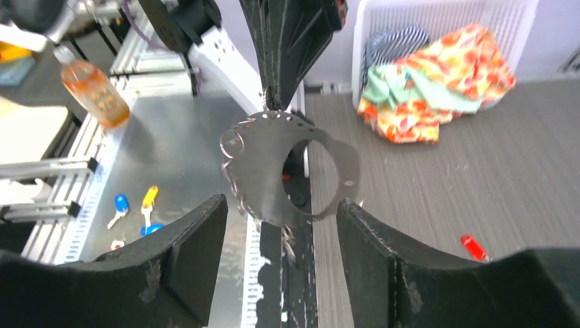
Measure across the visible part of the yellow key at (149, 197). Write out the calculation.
Physical size ≈ 4.9 cm
Opposite edges: (146, 207), (154, 186)
Apparent size = √((154 − 146)² + (207 − 186)²) = 22 px
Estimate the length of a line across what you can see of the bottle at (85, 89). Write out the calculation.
Physical size ≈ 8.5 cm
Opposite edges: (75, 98), (104, 73)
Apparent size = √((104 − 75)² + (98 − 73)²) = 38 px
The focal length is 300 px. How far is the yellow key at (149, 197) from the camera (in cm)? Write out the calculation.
Distance = focal length × physical size / apparent size = 300 × 4.9 / 22 = 66.8 cm
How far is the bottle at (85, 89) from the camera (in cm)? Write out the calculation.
Distance = focal length × physical size / apparent size = 300 × 8.5 / 38 = 67.1 cm
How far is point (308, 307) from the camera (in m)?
0.50
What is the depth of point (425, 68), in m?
0.66
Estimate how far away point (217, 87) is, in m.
0.81
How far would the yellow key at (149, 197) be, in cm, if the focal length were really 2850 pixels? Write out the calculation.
Distance = focal length × physical size / apparent size = 2850 × 4.9 / 22 = 634.8 cm
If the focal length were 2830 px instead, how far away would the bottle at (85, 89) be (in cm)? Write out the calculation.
Distance = focal length × physical size / apparent size = 2830 × 8.5 / 38 = 633.0 cm
